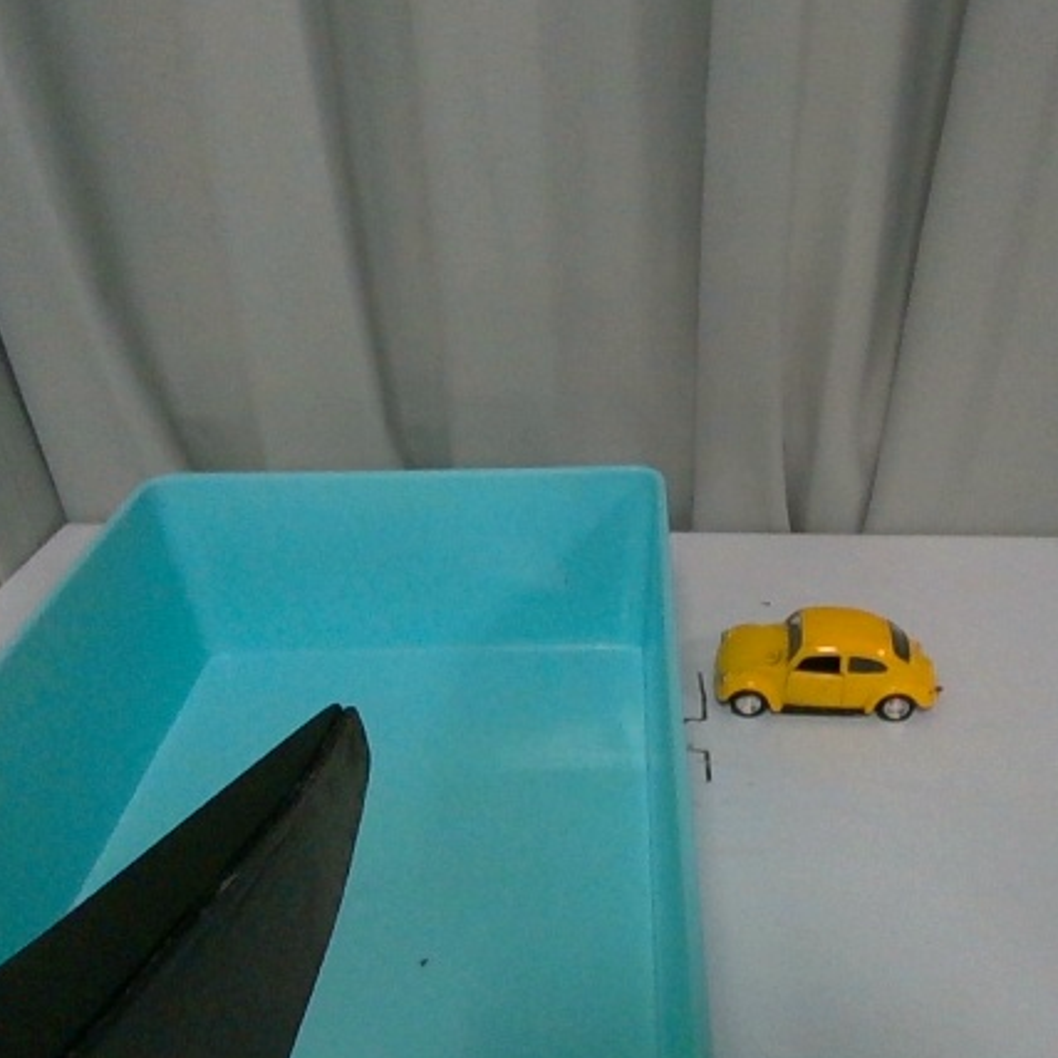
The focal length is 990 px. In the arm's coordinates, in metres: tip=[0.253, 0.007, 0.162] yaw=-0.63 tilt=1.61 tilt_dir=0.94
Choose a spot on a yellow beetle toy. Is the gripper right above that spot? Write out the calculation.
Yellow beetle toy: at (828, 667)
Where the gripper would land: below the picture
Gap right in the picture ≈ 0.072 m
Gap up in the picture ≈ 0.286 m
Picture right, in the arm's axes = (cos(yaw), sin(yaw)) = (cos(-0.63), sin(-0.63)) = (0.808, -0.589)
Picture up, in the arm's axes = (-sin(yaw), cos(yaw)) = (0.589, 0.808)
Move = gap right * picture right + gap up * picture up = 0.072 * (0.808, -0.589) + 0.286 * (0.589, 0.808) = (0.227, 0.189) m
Goal = tip + move = (0.253, 0.007) + (0.227, 0.189) = (0.480, 0.196) m
Length of the move = sqrt(0.227^2 + 0.189^2) = 0.295 m
Lined up (within 0.02 m)? 0.295 >= 0.02, so no
